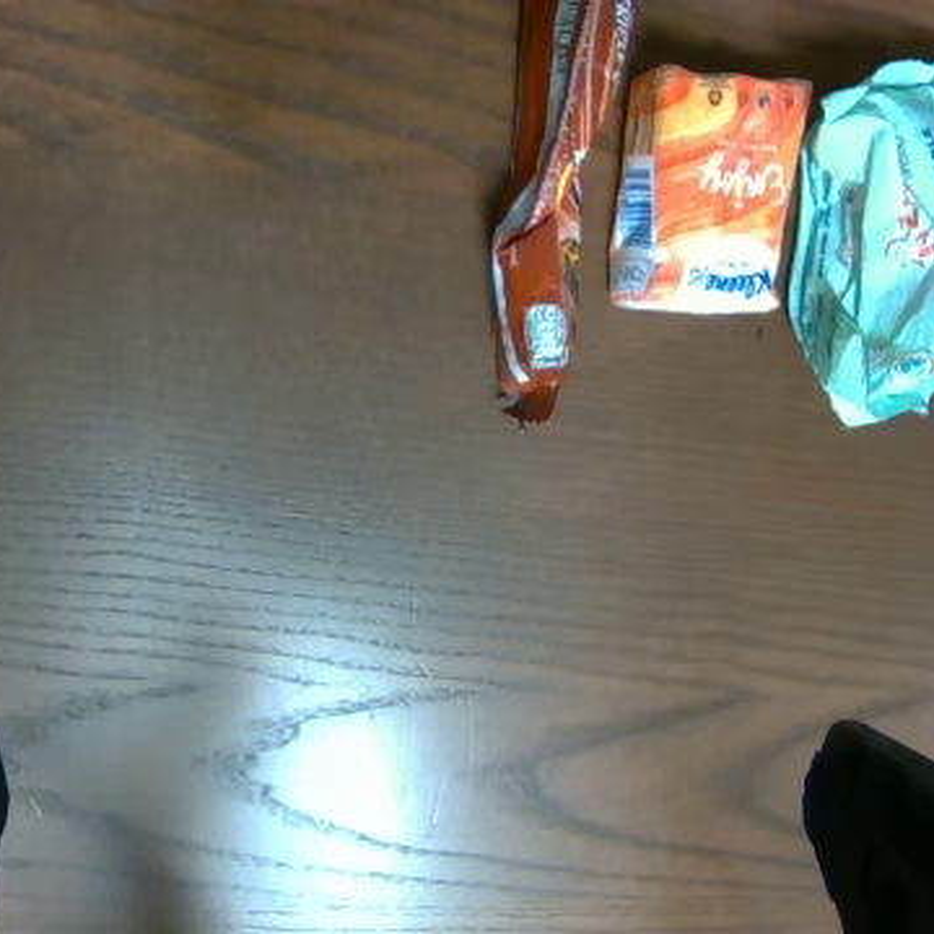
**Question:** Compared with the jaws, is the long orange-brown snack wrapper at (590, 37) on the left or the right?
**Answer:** My answer: right.

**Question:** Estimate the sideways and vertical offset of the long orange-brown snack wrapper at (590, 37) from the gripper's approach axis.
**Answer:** The gripper should go 54 millimetres to the right and 78 millimetres up.

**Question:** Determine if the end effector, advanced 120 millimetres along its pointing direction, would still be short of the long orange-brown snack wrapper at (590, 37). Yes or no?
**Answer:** yes

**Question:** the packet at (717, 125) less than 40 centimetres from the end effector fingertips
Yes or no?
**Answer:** yes

